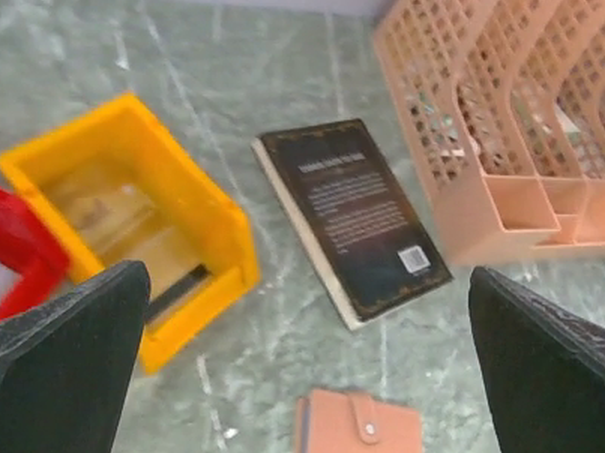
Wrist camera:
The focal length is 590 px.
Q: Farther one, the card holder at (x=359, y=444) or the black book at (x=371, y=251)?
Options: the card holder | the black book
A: the black book
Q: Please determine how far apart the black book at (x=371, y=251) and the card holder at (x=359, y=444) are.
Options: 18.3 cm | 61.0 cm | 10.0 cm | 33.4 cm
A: 18.3 cm
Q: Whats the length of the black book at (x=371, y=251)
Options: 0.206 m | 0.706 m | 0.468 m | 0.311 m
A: 0.206 m
